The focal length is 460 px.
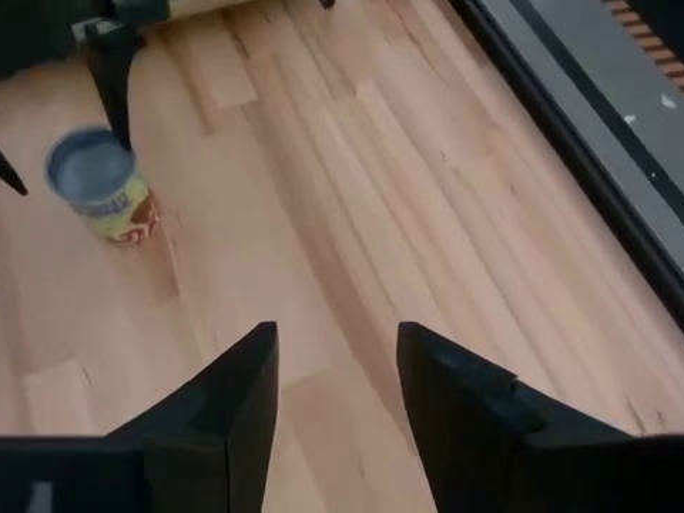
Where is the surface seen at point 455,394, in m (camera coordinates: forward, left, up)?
(0.077, -0.018, -0.022)

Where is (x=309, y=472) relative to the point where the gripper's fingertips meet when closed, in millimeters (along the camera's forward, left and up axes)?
(233, 25, -142)

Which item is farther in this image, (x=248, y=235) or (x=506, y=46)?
(x=506, y=46)

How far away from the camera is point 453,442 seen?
0.256ft

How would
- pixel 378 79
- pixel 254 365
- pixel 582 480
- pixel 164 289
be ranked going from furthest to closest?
pixel 378 79
pixel 164 289
pixel 254 365
pixel 582 480

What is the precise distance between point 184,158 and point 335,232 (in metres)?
0.158

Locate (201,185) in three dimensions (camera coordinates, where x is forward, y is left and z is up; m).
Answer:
(0.416, 0.129, 0.065)

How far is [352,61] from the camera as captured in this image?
492 millimetres

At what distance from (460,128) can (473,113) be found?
25mm

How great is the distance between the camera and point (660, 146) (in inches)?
63.77

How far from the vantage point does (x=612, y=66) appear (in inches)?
67.94

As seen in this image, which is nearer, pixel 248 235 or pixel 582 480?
pixel 582 480

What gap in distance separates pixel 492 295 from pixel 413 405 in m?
0.340

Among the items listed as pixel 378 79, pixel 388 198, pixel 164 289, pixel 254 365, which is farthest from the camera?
pixel 378 79

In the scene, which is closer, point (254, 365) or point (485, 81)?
point (254, 365)

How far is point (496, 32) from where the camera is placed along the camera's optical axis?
516 millimetres

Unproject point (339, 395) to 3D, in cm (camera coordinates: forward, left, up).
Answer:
(36.6, 0.2, -11.0)

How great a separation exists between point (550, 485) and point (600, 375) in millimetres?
404

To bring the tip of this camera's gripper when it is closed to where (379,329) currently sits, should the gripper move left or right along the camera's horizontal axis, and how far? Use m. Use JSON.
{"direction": "right", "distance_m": 0.030}

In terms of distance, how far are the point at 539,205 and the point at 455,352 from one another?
1.340ft

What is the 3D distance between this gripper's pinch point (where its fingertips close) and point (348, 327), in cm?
28.1

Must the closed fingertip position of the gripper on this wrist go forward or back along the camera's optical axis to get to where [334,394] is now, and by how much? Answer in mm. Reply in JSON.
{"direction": "forward", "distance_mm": 256}

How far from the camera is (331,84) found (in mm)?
478

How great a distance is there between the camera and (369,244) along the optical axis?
41.8 centimetres

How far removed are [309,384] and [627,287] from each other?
29.9cm

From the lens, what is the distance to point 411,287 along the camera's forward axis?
40.8 cm

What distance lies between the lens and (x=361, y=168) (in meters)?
0.445
